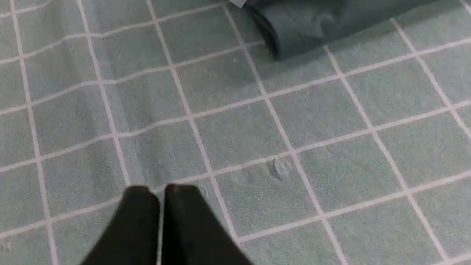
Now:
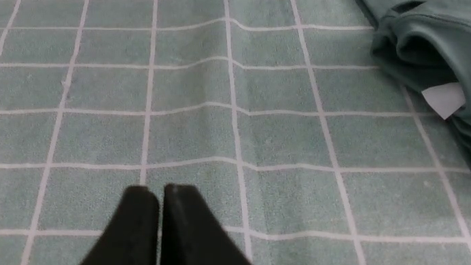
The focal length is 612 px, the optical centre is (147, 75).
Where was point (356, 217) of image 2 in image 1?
[189, 101]
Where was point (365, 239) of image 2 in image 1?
[197, 116]
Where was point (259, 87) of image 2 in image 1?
[105, 9]
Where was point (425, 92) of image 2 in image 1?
out of view
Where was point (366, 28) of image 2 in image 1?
out of view
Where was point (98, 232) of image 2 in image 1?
[7, 167]
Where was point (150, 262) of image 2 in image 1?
on the gripper
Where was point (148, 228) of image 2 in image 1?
on the gripper
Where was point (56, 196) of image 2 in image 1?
out of view
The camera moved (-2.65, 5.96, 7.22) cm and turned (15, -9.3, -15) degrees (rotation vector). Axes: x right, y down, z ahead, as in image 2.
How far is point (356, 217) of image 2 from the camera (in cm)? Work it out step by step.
Same point in image 1: (189, 101)
Lens distortion: small
Without the rotation = (189, 101) rotated by (-15, 9.3, 15) degrees = (264, 293)
Shift in x = 264 - 356 = -92 px
Pixels from centre = 264 - 147 = 117 px
Depth = (focal length · move right - pixels from centre · move ahead) / shift = (612 · (-2.65) - 117 · 7.22) / (-92) = (-1621.8 - 844.74) / (-92) = -2466.54 / (-92) = 26.8 cm
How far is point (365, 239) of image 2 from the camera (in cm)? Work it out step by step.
Same point in image 1: (197, 116)
Lens distortion: small
Without the rotation = (197, 116) rotated by (-15, 9.3, 15) degrees = (269, 312)
Shift in x = 269 - 365 = -96 px
Pixels from centre = 269 - 147 = 122 px
Depth = (focal length · move right - pixels from centre · move ahead) / shift = (612 · (-2.65) - 122 · 7.22) / (-96) = (-1621.8 - 880.84) / (-96) = -2502.64 / (-96) = 26.1 cm
